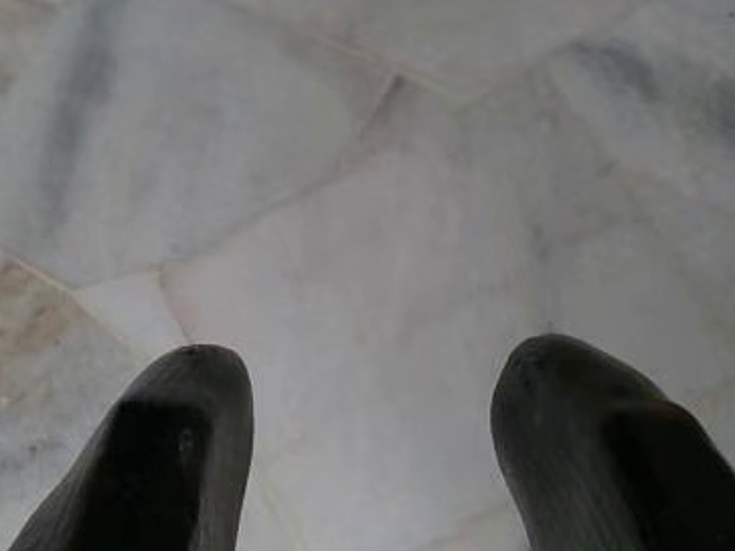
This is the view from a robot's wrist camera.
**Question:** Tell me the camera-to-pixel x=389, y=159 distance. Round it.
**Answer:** 75 cm

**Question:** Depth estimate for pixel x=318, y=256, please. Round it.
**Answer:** 73 cm

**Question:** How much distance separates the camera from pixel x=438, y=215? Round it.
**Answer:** 73 cm

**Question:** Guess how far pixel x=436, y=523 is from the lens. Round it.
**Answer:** 66 cm

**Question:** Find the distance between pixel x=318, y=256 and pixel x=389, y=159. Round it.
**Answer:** 11 cm

